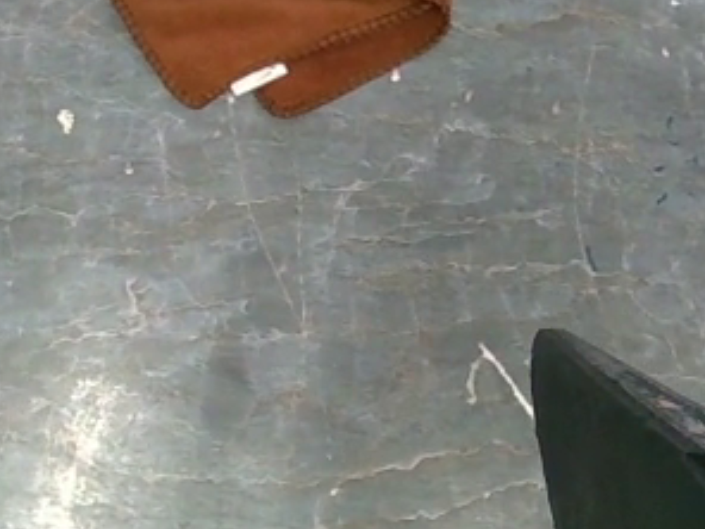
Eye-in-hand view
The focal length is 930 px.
Q: Along the viewing direction, how far away is the point at x=306, y=415? In mm, please.
A: about 388mm
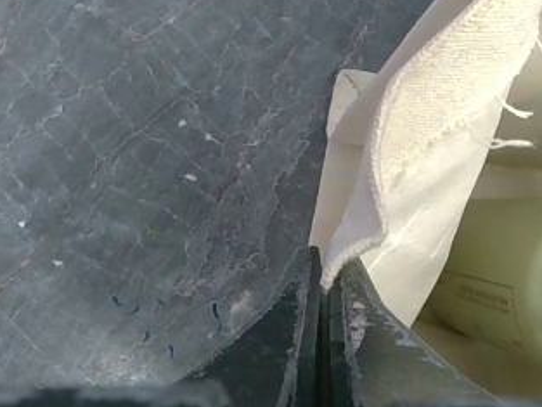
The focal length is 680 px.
Q: Along the viewing direction, how far away is the point at x=146, y=2? In mm, please.
A: about 331mm
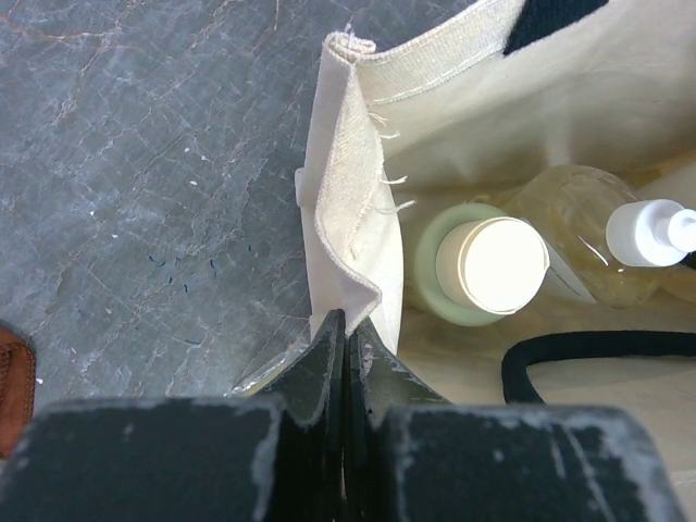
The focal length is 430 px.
Q: Along the viewing direction, how far away is the point at x=38, y=160? In mm, please.
A: about 319mm
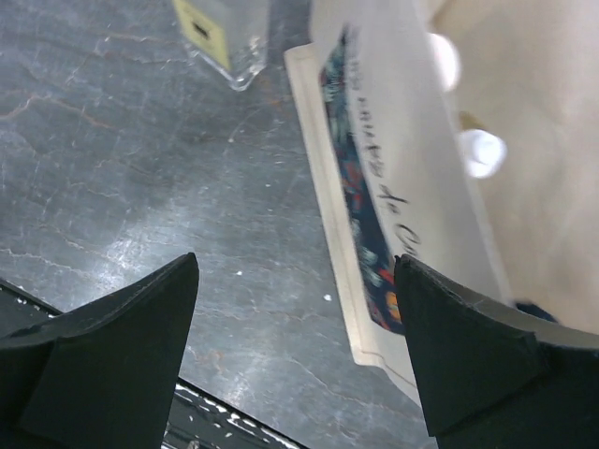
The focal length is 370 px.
Q: Along the viewing direction, how far away is the point at x=63, y=414? In mm, please.
A: about 66mm
